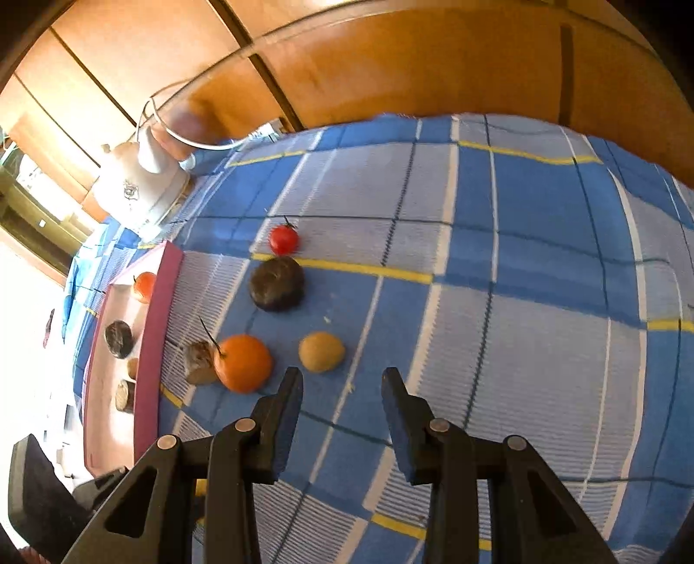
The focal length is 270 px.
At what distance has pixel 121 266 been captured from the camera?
0.39 m

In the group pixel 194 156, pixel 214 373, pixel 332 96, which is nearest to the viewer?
pixel 214 373

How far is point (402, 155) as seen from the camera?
0.23m

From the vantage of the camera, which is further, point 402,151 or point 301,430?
point 402,151

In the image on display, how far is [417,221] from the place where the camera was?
7.57 inches

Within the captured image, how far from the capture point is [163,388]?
0.21m

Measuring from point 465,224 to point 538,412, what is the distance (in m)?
0.14

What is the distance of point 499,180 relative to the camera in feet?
0.59

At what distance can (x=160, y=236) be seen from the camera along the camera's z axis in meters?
0.35

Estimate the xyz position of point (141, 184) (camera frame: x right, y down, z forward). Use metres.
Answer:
(-0.309, -0.183, 0.296)

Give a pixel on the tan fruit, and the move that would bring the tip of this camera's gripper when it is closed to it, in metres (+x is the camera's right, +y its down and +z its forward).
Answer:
(322, 352), offset (-0.013, -0.007, 0.029)

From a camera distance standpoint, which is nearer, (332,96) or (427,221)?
(427,221)

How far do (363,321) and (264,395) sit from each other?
0.09 m

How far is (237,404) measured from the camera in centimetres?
18.1

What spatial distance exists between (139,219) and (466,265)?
0.46 meters

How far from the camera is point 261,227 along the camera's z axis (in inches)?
10.01

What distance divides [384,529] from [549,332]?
154mm

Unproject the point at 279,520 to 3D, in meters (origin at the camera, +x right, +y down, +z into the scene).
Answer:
(-0.042, 0.145, 0.131)
